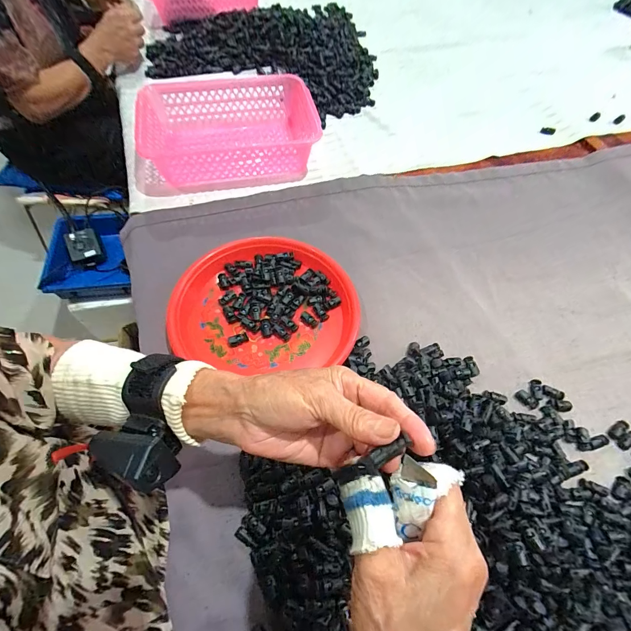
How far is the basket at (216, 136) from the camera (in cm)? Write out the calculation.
Edges: (134, 139), (321, 128)
True size: about 35.5 cm
Apparent size = sqrt((321 - 134)^2 + (139 - 128)^2) = 187 px
Focal length: about 340 px
Depth = focal length * true size / apparent size = 340 * 35.5 / 187 = 64.5 cm
